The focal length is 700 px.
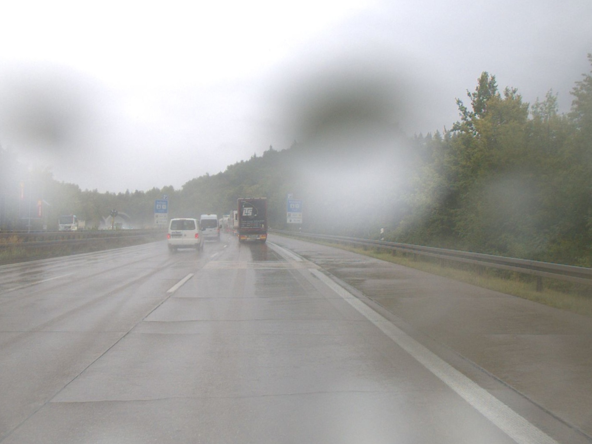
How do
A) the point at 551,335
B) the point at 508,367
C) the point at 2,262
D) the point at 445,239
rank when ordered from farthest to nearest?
the point at 445,239 > the point at 2,262 > the point at 551,335 > the point at 508,367

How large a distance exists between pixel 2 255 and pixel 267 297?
3526 centimetres

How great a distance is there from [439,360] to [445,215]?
31528 mm

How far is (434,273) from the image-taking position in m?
22.5

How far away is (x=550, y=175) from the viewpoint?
24.7 metres

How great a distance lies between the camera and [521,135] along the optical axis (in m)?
32.4

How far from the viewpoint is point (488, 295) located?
15254 mm

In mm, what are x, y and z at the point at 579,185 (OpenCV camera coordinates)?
(10066, -1248, 25105)

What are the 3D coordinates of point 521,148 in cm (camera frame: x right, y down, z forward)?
(1037, -324, 3252)

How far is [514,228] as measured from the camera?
93.6 feet

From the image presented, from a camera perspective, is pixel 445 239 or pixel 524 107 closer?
pixel 524 107

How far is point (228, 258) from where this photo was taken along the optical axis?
62.0 meters

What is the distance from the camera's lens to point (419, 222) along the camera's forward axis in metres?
43.4

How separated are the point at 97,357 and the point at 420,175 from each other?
42.8m

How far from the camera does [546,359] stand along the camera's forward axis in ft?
27.0

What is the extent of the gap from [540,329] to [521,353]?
232 cm

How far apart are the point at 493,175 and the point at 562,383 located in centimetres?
2451

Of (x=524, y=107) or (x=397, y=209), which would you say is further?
(x=397, y=209)

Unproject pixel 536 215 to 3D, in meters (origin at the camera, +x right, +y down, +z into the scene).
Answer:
(9.00, -0.22, 26.41)

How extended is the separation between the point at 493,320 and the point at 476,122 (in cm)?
2405

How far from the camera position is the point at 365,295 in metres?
15.3

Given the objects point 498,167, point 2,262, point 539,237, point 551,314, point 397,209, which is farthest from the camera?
point 397,209

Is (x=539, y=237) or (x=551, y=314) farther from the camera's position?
(x=539, y=237)
